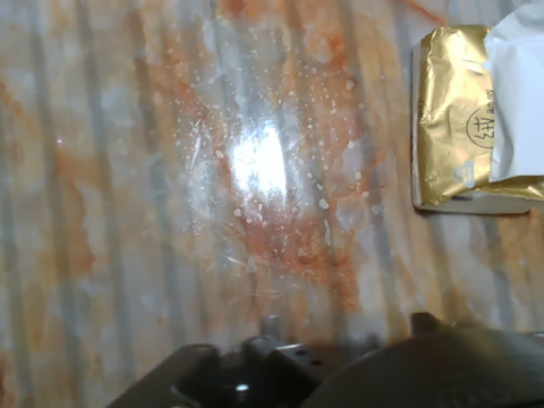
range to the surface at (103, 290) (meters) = 0.436
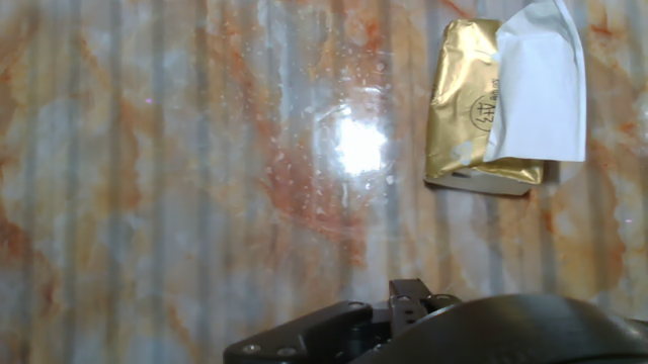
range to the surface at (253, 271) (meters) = 0.436
